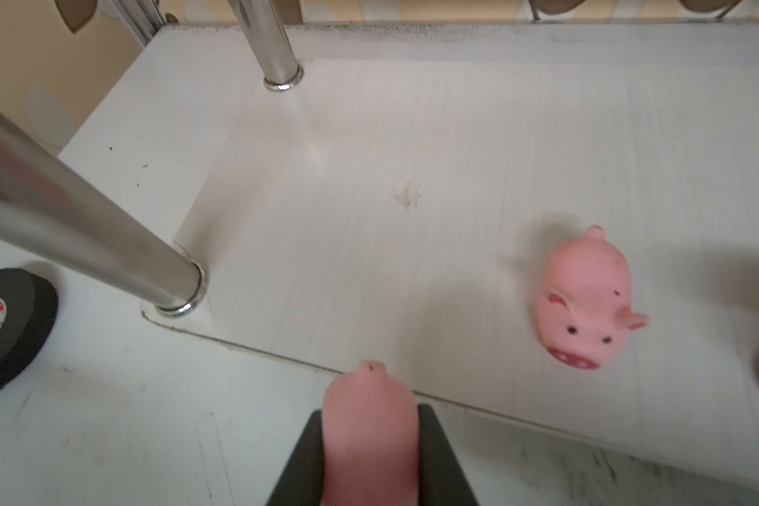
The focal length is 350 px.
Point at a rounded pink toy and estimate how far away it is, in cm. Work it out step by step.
Pixel: (585, 315)
Endpoints: (540, 337), (628, 269)
Size in pixels = sqrt((628 - 540)^2 + (337 - 269)^2) = 111 px
Real size ≈ 4.4 cm
Depth = focal length * real size / size in pixels = 350 * 4.4 / 111 = 13.9 cm
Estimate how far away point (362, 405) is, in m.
0.08
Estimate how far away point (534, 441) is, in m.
0.19
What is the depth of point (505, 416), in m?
0.14
